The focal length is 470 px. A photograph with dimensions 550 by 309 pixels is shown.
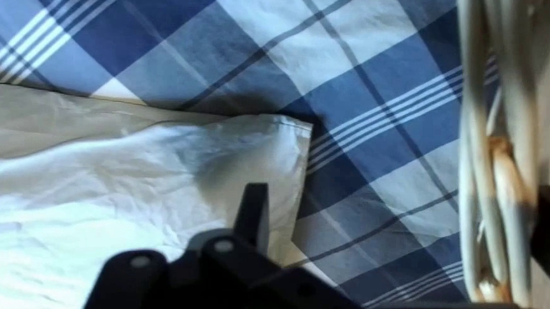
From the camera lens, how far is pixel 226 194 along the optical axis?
0.588 m

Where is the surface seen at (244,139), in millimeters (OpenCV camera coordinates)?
(-37, -19, 586)

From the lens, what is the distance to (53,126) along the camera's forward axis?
0.566 metres

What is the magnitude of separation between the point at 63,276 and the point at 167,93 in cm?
26.5

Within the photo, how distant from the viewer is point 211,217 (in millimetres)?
587

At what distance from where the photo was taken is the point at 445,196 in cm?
64.4

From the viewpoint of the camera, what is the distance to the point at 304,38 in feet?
1.749

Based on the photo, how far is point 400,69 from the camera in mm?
543

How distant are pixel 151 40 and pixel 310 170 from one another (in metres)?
0.261

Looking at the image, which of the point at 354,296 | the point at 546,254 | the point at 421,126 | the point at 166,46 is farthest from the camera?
the point at 354,296

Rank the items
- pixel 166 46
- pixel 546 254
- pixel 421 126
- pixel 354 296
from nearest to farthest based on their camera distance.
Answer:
pixel 546 254, pixel 166 46, pixel 421 126, pixel 354 296

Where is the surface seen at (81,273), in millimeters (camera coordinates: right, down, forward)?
(-241, 149, 599)

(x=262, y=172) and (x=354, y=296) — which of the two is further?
(x=354, y=296)

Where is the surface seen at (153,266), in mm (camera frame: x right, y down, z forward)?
(-28, 26, 109)

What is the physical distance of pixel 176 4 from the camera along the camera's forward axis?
1.681 ft

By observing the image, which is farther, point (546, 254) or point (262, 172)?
point (262, 172)

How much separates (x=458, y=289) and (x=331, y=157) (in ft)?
1.124

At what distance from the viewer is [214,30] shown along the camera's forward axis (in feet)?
1.730

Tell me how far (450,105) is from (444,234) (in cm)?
22.6

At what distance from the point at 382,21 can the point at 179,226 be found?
343mm

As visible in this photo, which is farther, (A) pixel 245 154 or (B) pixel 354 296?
(B) pixel 354 296

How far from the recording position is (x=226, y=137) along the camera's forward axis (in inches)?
22.82

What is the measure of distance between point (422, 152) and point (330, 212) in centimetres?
15.8
